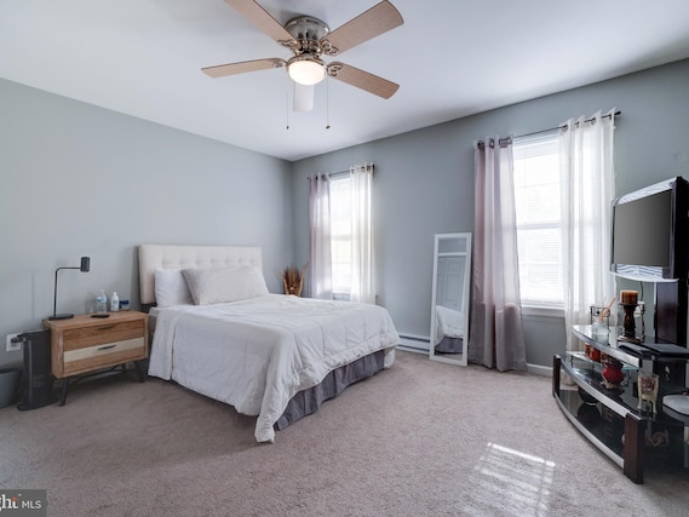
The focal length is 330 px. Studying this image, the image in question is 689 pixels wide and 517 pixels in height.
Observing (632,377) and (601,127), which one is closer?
(632,377)

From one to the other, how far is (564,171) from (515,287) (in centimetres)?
115

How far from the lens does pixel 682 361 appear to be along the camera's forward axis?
1673 mm

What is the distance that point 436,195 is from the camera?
3760 millimetres

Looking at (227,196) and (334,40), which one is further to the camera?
(227,196)

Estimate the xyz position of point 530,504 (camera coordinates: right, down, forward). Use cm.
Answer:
(86, 114, 149)

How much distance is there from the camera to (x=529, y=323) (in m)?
3.16

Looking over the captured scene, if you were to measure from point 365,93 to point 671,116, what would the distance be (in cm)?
245

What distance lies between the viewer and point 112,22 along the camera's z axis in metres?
2.08

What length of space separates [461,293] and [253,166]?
3.23 m

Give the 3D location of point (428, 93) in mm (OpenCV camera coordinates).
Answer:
(778, -1522, 3002)

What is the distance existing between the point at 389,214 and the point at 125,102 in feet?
9.76

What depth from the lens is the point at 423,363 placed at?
3438 millimetres

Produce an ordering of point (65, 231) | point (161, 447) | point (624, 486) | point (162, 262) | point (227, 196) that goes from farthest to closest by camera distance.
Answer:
1. point (227, 196)
2. point (162, 262)
3. point (65, 231)
4. point (161, 447)
5. point (624, 486)

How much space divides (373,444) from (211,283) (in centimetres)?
234

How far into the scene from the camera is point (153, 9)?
1967mm

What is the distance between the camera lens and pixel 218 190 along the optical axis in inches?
164

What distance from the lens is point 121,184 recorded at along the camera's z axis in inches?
131

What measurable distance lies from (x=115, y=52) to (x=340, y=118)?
1.97m

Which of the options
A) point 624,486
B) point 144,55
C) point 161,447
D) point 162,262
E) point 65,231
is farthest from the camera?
point 162,262

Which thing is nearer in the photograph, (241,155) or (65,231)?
(65,231)

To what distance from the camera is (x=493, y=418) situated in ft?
7.43

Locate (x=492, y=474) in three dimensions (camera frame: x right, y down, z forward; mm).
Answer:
(779, 1132, 1699)
